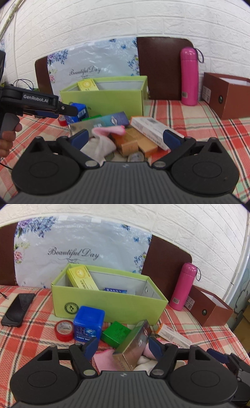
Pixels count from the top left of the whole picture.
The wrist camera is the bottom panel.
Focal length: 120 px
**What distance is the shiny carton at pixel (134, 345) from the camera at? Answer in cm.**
approximately 20 centimetres

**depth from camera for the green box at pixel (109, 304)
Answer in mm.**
approximately 256 millimetres

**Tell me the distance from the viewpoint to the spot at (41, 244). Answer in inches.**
approximately 10 inches

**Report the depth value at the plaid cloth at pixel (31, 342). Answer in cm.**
approximately 18 centimetres

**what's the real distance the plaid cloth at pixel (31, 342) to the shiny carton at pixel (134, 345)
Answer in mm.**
approximately 212 millimetres

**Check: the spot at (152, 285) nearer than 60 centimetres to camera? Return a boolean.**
true

